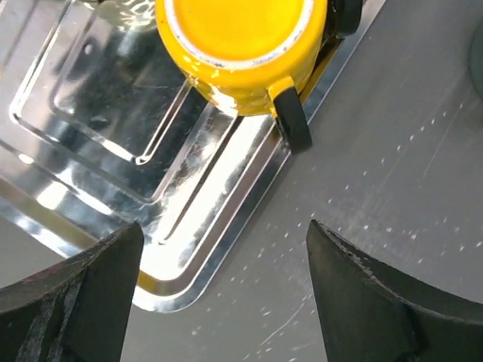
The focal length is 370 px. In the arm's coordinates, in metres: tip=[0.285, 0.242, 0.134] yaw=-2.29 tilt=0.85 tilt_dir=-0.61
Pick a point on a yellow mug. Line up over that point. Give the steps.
Yellow mug: at (241, 15)
Going straight down, the gripper lands at: (245, 206)
Gap right in the image ≈ 0.004 m
Gap up in the image ≈ 0.096 m
Image right, in the arm's axes = (cos(yaw), sin(yaw)) = (cos(-2.29), sin(-2.29)) = (-0.659, -0.752)
Image up, in the arm's axes = (-sin(yaw), cos(yaw)) = (0.752, -0.659)
Move = gap right × image right + gap up × image up = 0.004 × (-0.659, -0.752) + 0.096 × (0.752, -0.659) = (0.070, -0.066) m
Target = tip + move = (0.285, 0.242) + (0.070, -0.066) = (0.355, 0.176) m
Distance to move = √(0.070² + (-0.066)²) = 0.096 m
Lined up to begin with (within 0.02 m)? 0.096 ≥ 0.02, so no
